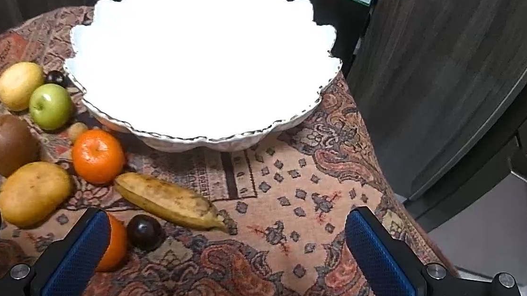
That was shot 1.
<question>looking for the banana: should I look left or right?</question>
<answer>left</answer>
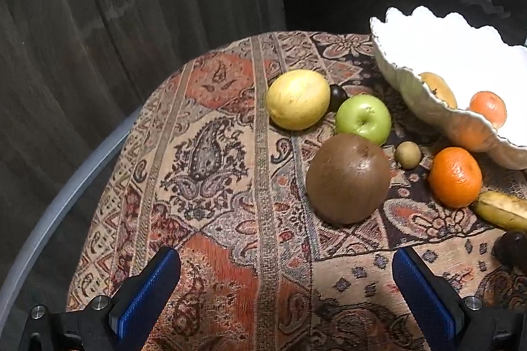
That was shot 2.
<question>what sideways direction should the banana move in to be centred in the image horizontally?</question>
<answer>left</answer>
